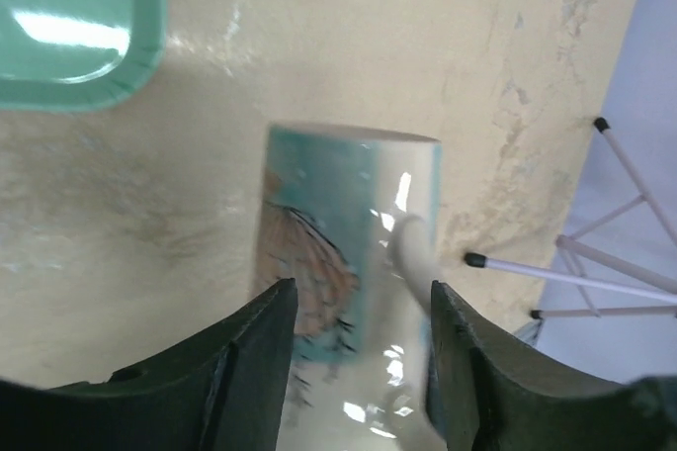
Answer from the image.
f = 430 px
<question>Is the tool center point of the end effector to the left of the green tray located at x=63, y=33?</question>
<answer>No.</answer>
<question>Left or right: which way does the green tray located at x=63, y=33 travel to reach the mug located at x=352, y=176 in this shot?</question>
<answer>right</answer>
